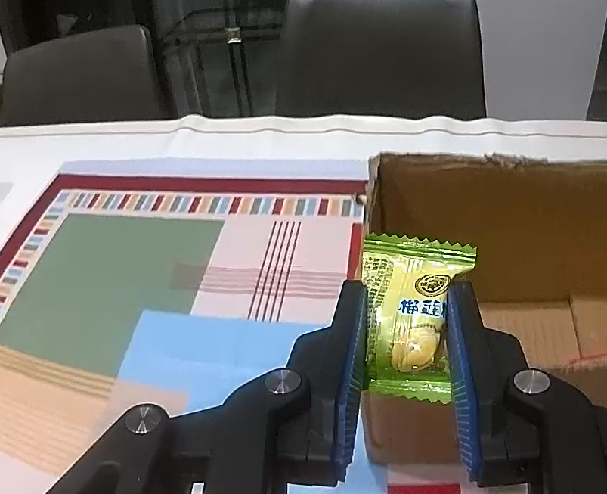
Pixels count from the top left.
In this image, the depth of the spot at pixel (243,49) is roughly 1.479 m.
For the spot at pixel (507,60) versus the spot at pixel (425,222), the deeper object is the spot at pixel (507,60).
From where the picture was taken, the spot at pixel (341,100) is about 0.837 m away.
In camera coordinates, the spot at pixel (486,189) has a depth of 0.281 m.
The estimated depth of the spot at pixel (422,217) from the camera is 0.307 m.
